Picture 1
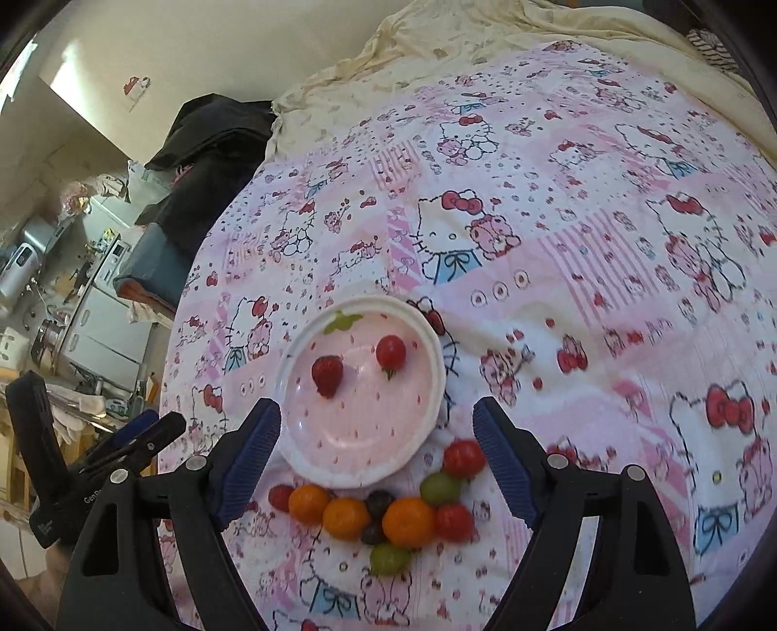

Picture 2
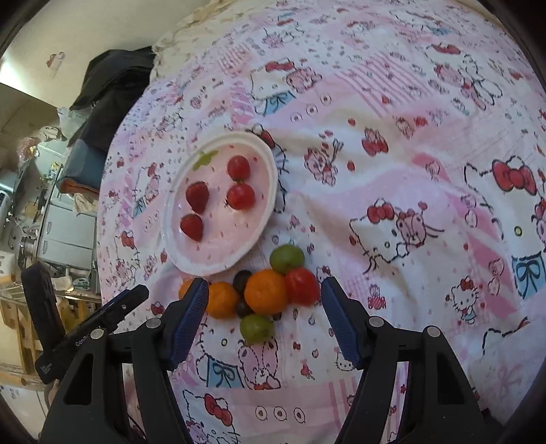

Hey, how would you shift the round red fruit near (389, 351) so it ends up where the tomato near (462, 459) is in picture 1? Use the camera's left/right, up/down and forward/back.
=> Right 5.1 cm; down 7.4 cm; back 8.3 cm.
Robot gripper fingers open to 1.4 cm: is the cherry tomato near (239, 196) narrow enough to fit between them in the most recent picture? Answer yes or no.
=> No.
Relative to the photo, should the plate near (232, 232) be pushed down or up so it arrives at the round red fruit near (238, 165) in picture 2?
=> Up.
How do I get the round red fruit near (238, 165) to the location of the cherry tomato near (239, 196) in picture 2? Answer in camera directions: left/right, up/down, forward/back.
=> Right 0.4 cm; down 4.1 cm; back 1.3 cm.
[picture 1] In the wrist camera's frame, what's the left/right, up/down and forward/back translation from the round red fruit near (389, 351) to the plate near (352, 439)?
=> Left 3.6 cm; down 8.9 cm; back 0.0 cm.
